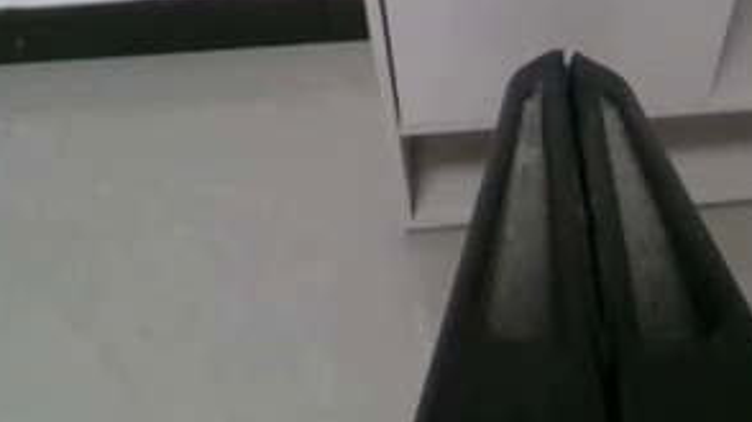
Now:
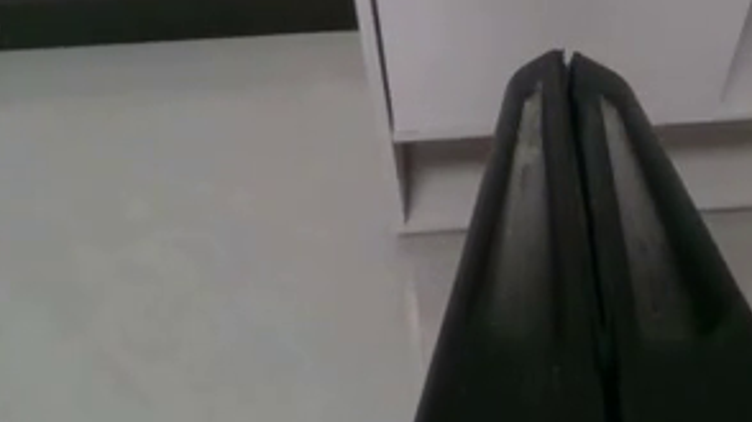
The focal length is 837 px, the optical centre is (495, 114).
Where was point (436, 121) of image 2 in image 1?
[442, 115]
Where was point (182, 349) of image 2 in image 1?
[198, 341]
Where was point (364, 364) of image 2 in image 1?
[373, 353]
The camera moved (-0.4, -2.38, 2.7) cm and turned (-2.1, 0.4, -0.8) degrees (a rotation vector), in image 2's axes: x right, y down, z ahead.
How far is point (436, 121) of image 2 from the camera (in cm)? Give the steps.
In image 1: (442, 115)
Lens distortion: small
Without the rotation = (442, 115) rotated by (2.1, -0.4, 0.8) degrees = (436, 84)
Parallax in y = 84 - 121 = -37 px
Pixels from centre = 84 - 114 = -30 px
Depth = (focal length * move down - pixels from centre * move ahead) / parallax = (837 * (-2.38) - (-30) * 2.7) / (-37) = (-1992.06 - (-81)) / (-37) = -1911.06 / (-37) = 51.7 cm
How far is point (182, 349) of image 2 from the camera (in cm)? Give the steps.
In image 1: (198, 341)
Lens distortion: small
Without the rotation = (198, 341) rotated by (2.1, -0.4, 0.8) degrees = (191, 305)
Parallax in y = 305 - 349 = -44 px
Pixels from centre = 305 - 114 = 191 px
Depth = (focal length * move down - pixels from centre * move ahead) / parallax = (837 * (-2.38) - 191 * 2.7) / (-44) = (-1992.06 - 515.7) / (-44) = -2507.76 / (-44) = 57.0 cm
